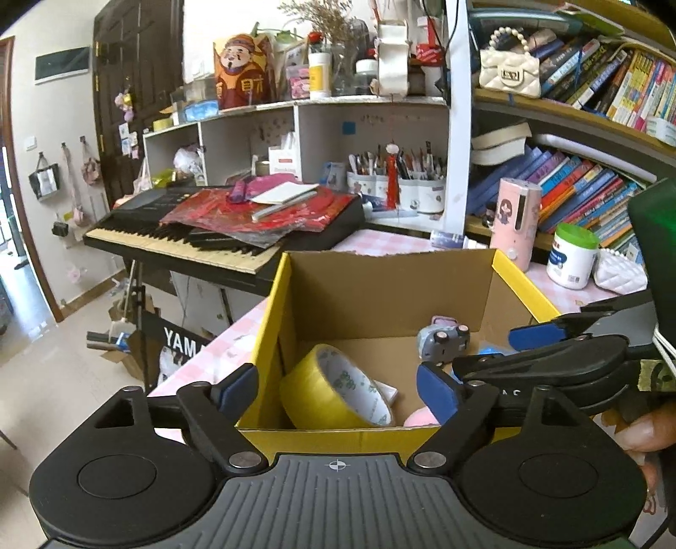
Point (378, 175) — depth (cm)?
83.9
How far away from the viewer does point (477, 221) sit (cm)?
64.8
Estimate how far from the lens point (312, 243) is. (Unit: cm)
57.9
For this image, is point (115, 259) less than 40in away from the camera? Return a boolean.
False
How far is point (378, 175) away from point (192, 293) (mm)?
945
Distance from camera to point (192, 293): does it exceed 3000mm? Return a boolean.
False
